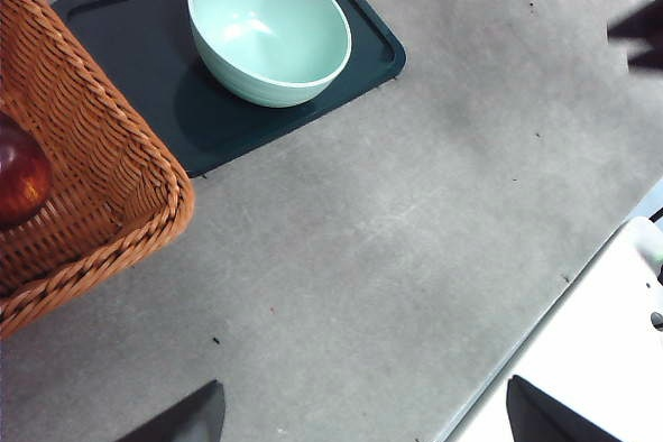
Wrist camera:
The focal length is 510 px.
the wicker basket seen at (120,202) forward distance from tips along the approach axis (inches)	8.4
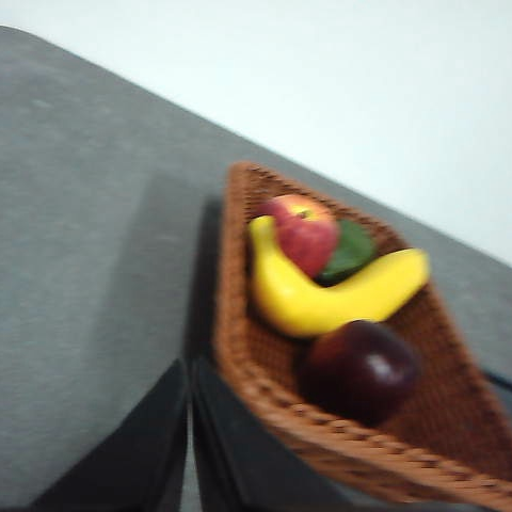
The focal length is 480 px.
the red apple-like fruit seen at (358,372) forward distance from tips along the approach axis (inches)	5.3
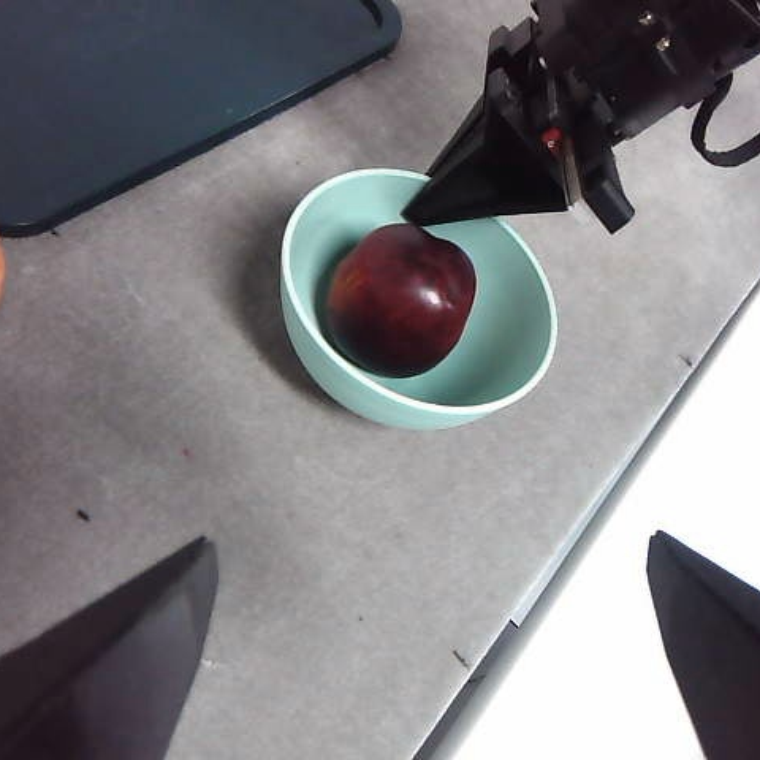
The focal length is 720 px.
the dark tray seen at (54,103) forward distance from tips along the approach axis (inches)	9.4
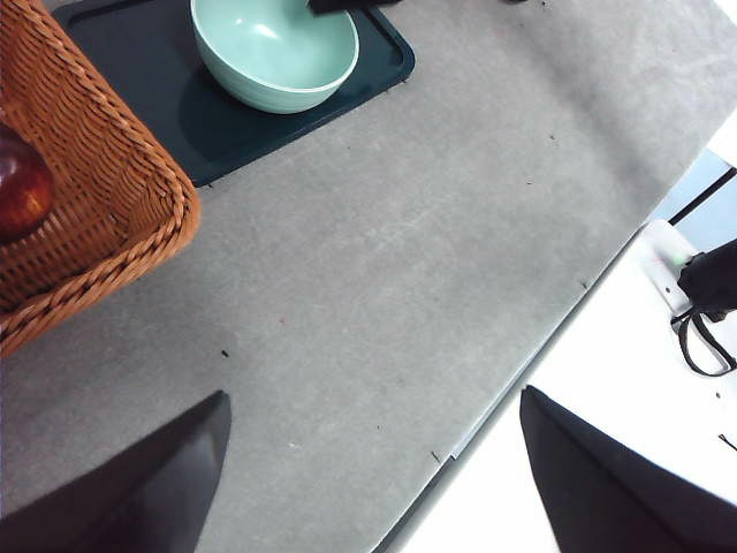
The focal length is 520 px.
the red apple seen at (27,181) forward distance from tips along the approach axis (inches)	6.5
